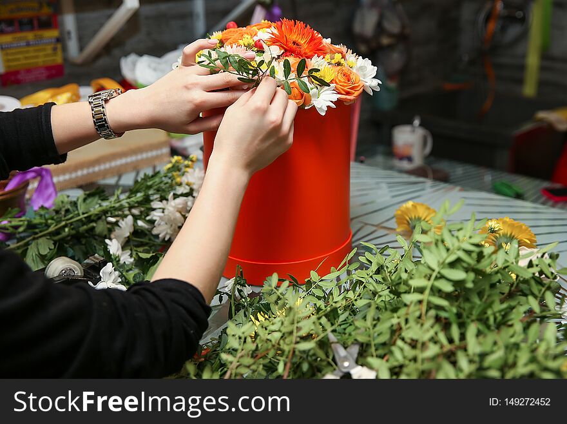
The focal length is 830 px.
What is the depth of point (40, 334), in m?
0.718
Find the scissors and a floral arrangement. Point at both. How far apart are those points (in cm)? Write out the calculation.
Scissors: at (348, 361), depth ~ 77.6 cm
Floral arrangement: at (292, 62), depth ~ 94.8 cm
Offset across the image ~ 31.5 cm
Depth offset = 94.8 - 77.6 = 17.2 cm
Distance = sqrt(offset across the image**2 + depth offset**2) = sqrt(31.5**2 + 17.2**2) = 35.9 cm
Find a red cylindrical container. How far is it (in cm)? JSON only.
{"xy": [297, 202], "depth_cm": 100.3}
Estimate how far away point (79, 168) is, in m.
1.390
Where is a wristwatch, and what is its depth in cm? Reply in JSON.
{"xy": [102, 112], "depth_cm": 101.4}
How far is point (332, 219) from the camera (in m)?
1.037
